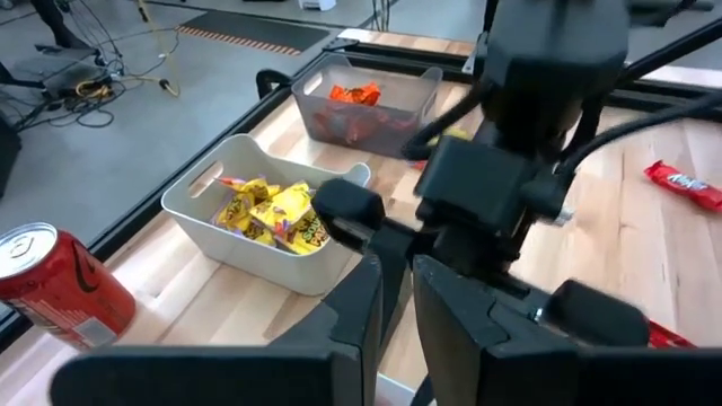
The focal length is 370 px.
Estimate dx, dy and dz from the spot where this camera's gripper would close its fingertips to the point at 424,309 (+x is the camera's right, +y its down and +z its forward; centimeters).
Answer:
(0.5, 0.7, -1.9)

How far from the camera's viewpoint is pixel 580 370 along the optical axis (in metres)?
0.037

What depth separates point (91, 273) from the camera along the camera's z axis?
0.316 metres

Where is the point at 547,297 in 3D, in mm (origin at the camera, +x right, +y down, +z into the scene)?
(95, 47, 189)

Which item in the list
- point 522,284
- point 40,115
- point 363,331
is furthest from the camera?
point 40,115

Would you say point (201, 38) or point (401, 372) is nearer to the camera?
point (401, 372)

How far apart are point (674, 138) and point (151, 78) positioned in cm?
308.7

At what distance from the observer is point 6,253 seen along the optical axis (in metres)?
0.279

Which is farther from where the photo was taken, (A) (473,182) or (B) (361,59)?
(B) (361,59)

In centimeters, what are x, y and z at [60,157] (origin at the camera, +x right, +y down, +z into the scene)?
(-174.0, -28.0, 207.0)

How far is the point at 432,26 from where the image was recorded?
301.7 centimetres

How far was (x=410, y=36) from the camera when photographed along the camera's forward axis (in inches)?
31.74

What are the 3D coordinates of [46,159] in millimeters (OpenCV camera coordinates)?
(-1808, -266, 2059)

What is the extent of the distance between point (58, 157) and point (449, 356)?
8.817ft

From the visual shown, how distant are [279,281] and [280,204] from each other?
8.3 cm

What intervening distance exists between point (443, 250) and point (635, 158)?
1.498ft

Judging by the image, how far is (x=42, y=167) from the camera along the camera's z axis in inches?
79.17

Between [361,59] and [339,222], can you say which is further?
[361,59]

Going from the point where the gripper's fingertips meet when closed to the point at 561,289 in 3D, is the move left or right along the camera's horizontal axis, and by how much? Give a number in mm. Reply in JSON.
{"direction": "right", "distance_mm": 85}

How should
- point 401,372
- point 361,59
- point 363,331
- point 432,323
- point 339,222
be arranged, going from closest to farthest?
point 363,331 < point 432,323 < point 339,222 < point 401,372 < point 361,59

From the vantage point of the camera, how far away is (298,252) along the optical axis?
393mm

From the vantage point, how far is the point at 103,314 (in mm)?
330

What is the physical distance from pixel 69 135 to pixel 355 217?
8.991ft

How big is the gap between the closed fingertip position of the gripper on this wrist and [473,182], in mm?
70

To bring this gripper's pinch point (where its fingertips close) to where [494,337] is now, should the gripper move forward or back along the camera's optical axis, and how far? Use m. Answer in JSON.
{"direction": "back", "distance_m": 0.049}

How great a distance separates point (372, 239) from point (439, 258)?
3.9cm

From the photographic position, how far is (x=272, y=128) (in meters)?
0.600
